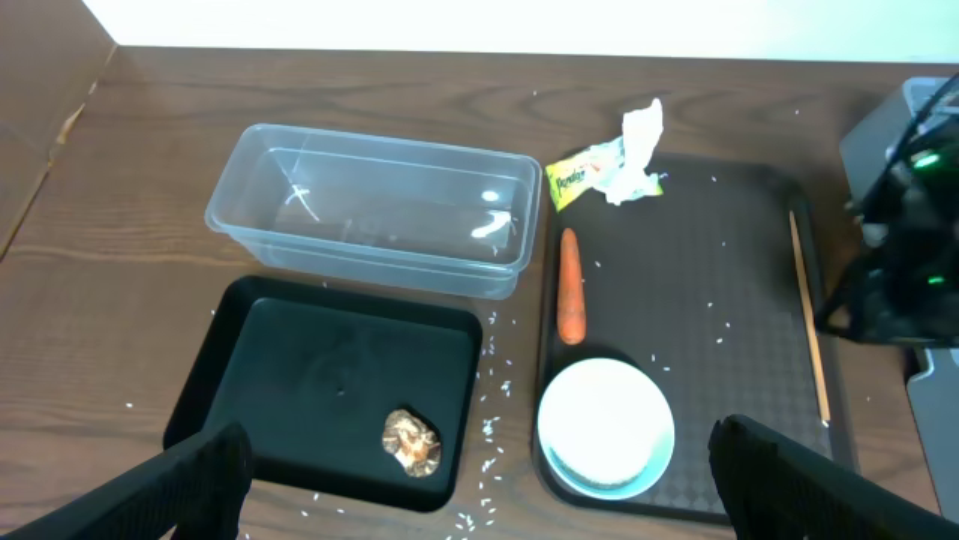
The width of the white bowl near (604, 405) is 12 centimeters.
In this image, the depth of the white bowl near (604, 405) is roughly 46 centimeters.
